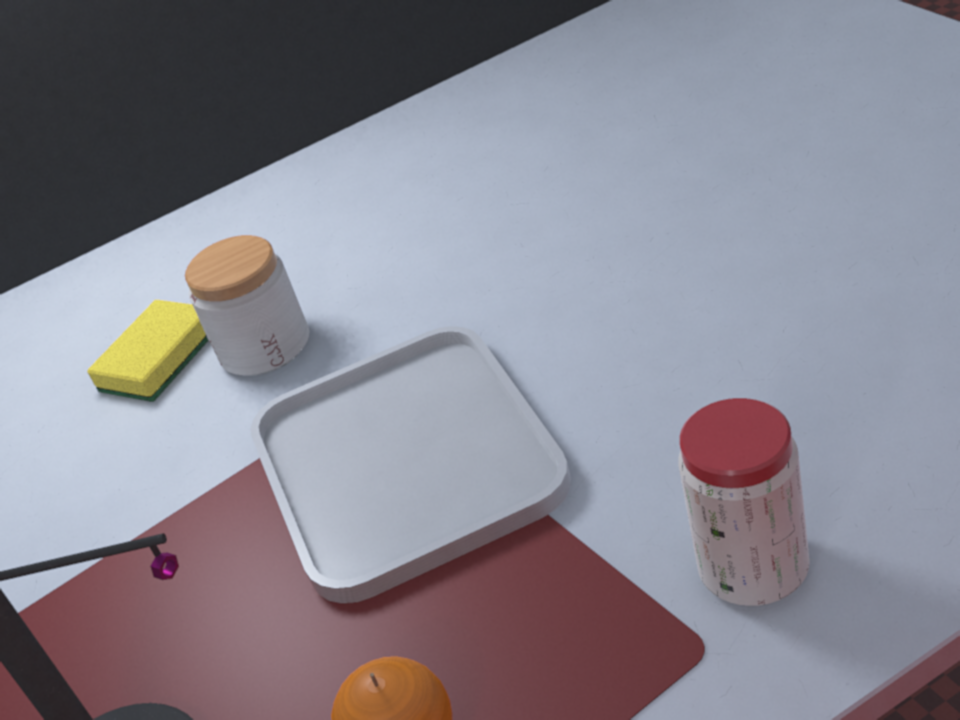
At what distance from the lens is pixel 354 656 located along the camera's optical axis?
856 millimetres

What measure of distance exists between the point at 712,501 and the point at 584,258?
0.43m

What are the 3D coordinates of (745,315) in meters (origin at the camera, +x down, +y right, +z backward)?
(-0.036, 0.214, -1.035)

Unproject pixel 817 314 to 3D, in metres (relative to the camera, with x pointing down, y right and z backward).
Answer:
(-0.036, 0.267, -1.016)

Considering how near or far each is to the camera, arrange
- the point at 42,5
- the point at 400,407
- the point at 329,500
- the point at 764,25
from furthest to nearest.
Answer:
the point at 764,25
the point at 42,5
the point at 400,407
the point at 329,500

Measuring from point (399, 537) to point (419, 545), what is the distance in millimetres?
19

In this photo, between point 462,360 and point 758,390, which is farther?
point 462,360

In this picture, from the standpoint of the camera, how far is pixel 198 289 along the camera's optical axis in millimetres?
1070

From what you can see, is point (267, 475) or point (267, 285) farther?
point (267, 285)

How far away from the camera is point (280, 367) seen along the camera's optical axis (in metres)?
1.12

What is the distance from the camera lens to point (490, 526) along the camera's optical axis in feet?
2.95

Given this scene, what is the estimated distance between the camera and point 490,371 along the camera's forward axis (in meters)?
1.04

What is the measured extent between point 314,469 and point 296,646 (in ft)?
0.56

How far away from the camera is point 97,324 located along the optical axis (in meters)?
1.25

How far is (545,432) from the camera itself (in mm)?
957

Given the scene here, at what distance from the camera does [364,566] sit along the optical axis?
2.995 feet

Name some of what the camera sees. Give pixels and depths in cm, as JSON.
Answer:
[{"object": "jar", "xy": [744, 501], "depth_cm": 74.9}, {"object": "nut", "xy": [169, 567], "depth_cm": 67.7}]

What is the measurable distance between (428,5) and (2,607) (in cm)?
91.9
